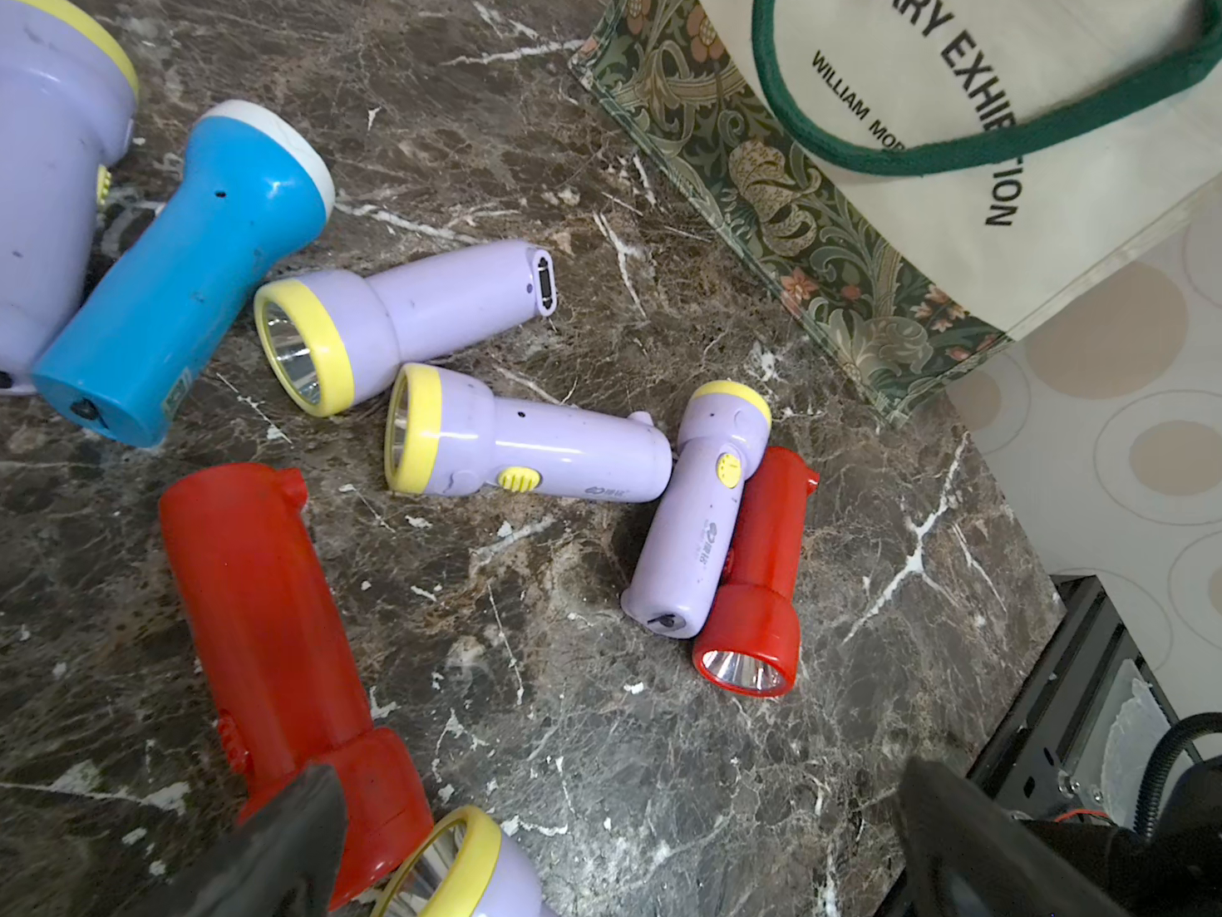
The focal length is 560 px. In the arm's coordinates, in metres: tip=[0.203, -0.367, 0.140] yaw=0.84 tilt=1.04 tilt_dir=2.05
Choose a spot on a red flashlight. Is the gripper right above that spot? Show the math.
Red flashlight: at (247, 568)
Going straight down, the gripper lands at: (430, 789)
Gap right in the picture ~ -0.068 m
Gap up in the picture ~ 0.053 m
Picture right, in the arm's axes = (cos(yaw), sin(yaw)) = (cos(0.84), sin(0.84)) = (0.667, 0.745)
Picture up, in the arm's axes = (-sin(yaw), cos(yaw)) = (-0.745, 0.667)
Move = gap right * picture right + gap up * picture up = -0.068 * (0.667, 0.745) + 0.053 * (-0.745, 0.667) = (-0.085, -0.015) m
New position = tip + move = (0.203, -0.367) + (-0.085, -0.015) = (0.118, -0.382) m
Length of the move = sqrt((-0.085)**2 + (-0.015)**2) = 0.086 m
Lined up (within 0.02 m)? 0.086 >= 0.02, so no
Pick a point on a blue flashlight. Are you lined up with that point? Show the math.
Blue flashlight: at (247, 211)
Going straight down, the gripper lands at: (430, 789)
Gap right in the picture ~ -0.097 m
Gap up in the picture ~ 0.167 m
Picture right, in the arm's axes = (cos(yaw), sin(yaw)) = (cos(0.84), sin(0.84)) = (0.667, 0.745)
Picture up, in the arm's axes = (-sin(yaw), cos(yaw)) = (-0.745, 0.667)
Move = gap right * picture right + gap up * picture up = -0.097 * (0.667, 0.745) + 0.167 * (-0.745, 0.667) = (-0.189, 0.039) m
New position = tip + move = (0.203, -0.367) + (-0.189, 0.039) = (0.014, -0.328) m
Length of the move = sqrt((-0.189)**2 + 0.039**2) = 0.193 m
Lined up (within 0.02 m)? 0.193 >= 0.02, so no
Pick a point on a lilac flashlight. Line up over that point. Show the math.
Lilac flashlight: at (723, 432)
Going straight down, the gripper lands at: (430, 789)
Gap right in the picture ~ 0.108 m
Gap up in the picture ~ 0.142 m
Picture right, in the arm's axes = (cos(yaw), sin(yaw)) = (cos(0.84), sin(0.84)) = (0.667, 0.745)
Picture up, in the arm's axes = (-sin(yaw), cos(yaw)) = (-0.745, 0.667)
Move = gap right * picture right + gap up * picture up = 0.108 * (0.667, 0.745) + 0.142 * (-0.745, 0.667) = (-0.034, 0.175) m
New position = tip + move = (0.203, -0.367) + (-0.034, 0.175) = (0.169, -0.192) m
Length of the move = sqrt((-0.034)**2 + 0.175**2) = 0.178 m
Already lined up (within 0.02 m)? 0.178 >= 0.02, so no
